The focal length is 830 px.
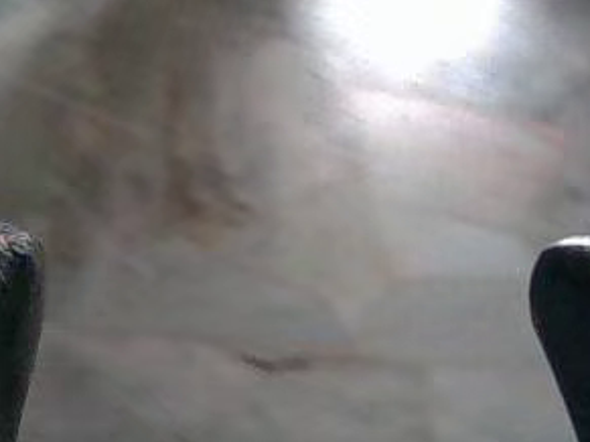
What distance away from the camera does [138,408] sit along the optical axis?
0.880 meters

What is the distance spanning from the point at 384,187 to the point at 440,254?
0.135 m

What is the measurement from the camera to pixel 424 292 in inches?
36.13

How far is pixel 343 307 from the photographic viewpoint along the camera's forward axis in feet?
3.034

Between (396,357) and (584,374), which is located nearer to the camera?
(584,374)

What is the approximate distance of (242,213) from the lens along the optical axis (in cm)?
105.9

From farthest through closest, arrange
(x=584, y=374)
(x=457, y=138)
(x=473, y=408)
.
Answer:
(x=457, y=138) > (x=473, y=408) > (x=584, y=374)

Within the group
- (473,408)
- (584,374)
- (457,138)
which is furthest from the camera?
(457,138)

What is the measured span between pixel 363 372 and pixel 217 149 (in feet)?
1.431

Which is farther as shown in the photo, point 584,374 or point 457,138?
point 457,138

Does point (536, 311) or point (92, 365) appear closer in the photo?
point (536, 311)

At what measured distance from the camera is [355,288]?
0.937 m

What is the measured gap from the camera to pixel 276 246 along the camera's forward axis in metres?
1.008

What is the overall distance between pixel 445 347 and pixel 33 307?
0.804m

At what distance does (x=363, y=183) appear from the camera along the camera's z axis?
3.455 feet

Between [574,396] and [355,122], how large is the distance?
1.061 meters

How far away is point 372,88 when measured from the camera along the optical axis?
46.95 inches

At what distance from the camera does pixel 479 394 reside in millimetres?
833

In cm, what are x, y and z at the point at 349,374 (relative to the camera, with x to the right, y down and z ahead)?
(5.6, 16.0, 86.9)

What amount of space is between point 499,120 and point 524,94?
0.064 meters

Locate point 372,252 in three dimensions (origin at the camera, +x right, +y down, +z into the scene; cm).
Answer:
(8.8, 3.6, 97.0)

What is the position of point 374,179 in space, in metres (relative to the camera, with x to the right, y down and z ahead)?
(0.099, -0.054, 1.055)

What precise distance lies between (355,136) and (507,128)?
19.8cm
